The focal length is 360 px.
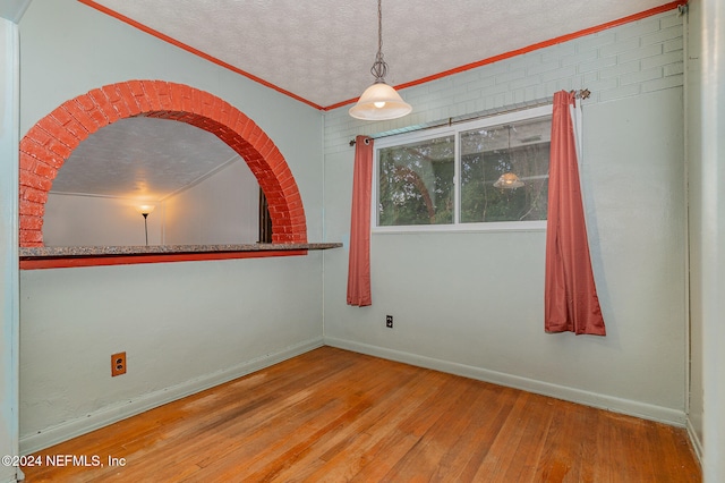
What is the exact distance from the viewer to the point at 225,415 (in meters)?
2.28

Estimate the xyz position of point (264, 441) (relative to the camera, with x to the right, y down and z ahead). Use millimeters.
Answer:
(-542, 1107, 1991)

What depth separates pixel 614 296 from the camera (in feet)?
7.66

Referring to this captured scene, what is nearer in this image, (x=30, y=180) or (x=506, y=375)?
(x=30, y=180)

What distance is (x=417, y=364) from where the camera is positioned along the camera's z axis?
316 centimetres

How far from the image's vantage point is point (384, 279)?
338 centimetres

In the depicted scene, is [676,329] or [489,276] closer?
[676,329]

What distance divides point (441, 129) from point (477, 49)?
660 mm

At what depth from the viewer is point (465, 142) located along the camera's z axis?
2.98 metres

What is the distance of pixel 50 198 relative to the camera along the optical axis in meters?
5.43

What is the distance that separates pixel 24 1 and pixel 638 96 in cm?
325

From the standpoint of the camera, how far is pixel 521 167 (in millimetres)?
2701

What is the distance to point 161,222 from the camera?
21.7 ft

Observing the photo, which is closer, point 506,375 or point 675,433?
point 675,433

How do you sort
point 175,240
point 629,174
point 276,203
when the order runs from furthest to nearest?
point 175,240, point 276,203, point 629,174

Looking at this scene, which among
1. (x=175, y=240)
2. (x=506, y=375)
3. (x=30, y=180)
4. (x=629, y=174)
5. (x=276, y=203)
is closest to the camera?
(x=30, y=180)

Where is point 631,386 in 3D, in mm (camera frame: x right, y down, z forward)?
(1708, 917, 2283)

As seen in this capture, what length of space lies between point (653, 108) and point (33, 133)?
3529mm

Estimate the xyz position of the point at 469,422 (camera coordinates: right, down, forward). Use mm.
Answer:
(656, 1108, 2205)

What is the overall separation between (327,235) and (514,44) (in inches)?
91.3

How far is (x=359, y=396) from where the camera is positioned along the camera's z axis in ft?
8.43

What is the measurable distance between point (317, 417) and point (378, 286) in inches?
55.7

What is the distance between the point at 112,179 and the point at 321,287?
3639mm
